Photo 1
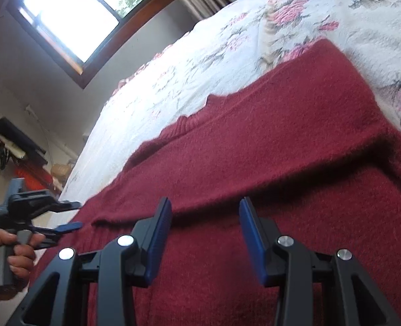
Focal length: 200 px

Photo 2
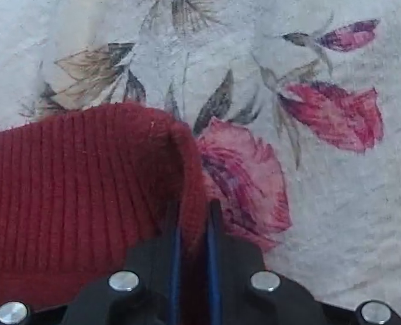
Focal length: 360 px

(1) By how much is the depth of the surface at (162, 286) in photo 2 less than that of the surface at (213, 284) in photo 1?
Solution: 5.0 cm
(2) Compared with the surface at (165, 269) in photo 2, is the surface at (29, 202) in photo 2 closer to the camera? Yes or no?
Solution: No
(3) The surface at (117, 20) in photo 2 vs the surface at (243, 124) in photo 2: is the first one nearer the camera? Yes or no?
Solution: No
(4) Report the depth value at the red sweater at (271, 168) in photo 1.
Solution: About 15.2 cm
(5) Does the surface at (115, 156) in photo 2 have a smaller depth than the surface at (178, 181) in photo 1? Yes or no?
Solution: Yes
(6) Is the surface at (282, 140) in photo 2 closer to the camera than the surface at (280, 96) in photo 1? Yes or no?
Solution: Yes
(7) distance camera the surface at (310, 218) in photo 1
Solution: About 11.0 cm
